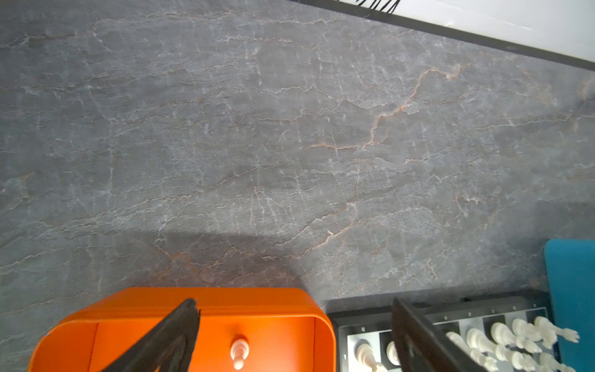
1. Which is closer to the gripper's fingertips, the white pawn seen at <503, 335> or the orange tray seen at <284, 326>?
The orange tray.
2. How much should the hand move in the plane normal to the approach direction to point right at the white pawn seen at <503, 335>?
Right by 21.8 cm, down by 13.7 cm.
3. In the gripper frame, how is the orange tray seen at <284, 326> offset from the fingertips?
Left by 1.0 cm, down by 10.7 cm, forward by 5.9 cm.
